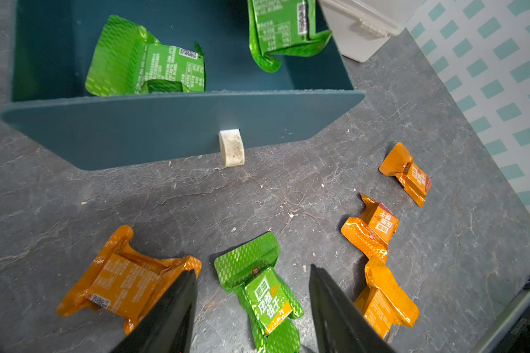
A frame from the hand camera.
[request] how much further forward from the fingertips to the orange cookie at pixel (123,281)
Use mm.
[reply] 38 millimetres
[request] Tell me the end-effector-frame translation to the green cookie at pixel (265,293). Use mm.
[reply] 14 millimetres to the right, 86 millimetres down, 51 millimetres forward
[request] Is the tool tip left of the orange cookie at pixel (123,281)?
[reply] no
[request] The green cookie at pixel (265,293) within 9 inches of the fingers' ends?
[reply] yes
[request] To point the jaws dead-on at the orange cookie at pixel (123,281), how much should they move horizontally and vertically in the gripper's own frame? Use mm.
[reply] 98 millimetres to the left, 53 millimetres down
